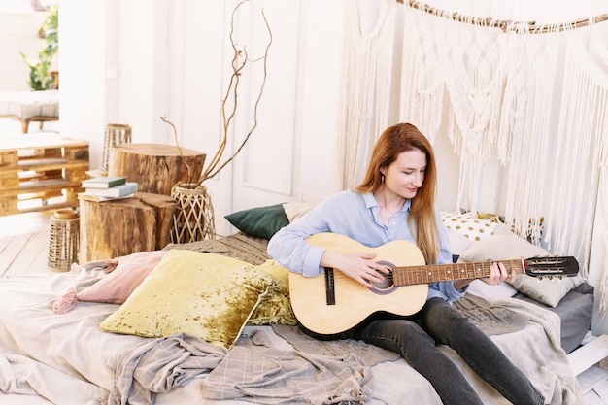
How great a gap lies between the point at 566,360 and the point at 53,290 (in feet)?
5.91

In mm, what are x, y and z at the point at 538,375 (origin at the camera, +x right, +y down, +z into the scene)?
(772, 569, 2613)

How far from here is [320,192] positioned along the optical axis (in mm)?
4254

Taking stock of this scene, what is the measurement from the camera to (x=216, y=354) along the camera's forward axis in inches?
91.0

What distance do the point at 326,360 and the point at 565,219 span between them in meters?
1.53

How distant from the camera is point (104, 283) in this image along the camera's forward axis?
2.73 metres

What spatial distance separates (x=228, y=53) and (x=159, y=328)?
2.70m

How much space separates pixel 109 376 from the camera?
2.28 metres

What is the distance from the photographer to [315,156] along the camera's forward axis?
167 inches

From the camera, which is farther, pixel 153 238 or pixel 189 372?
pixel 153 238

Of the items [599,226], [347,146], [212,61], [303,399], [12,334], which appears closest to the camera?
[303,399]

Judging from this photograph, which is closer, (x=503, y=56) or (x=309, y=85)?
(x=503, y=56)

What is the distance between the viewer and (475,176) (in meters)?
3.59

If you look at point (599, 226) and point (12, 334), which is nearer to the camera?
point (12, 334)

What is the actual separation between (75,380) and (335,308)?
2.67 ft

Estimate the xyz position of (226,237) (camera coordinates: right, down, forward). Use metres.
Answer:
(-0.36, 0.16, 3.73)

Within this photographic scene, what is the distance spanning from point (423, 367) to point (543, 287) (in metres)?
1.02

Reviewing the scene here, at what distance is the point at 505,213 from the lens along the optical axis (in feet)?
11.6

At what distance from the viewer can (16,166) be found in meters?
5.04

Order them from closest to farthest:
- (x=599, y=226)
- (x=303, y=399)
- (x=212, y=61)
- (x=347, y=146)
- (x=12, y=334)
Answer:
1. (x=303, y=399)
2. (x=12, y=334)
3. (x=599, y=226)
4. (x=347, y=146)
5. (x=212, y=61)

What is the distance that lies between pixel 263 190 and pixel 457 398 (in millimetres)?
2657

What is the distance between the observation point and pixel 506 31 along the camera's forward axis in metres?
3.43

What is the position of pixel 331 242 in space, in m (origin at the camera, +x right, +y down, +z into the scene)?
(0.09, 0.13, 2.61)
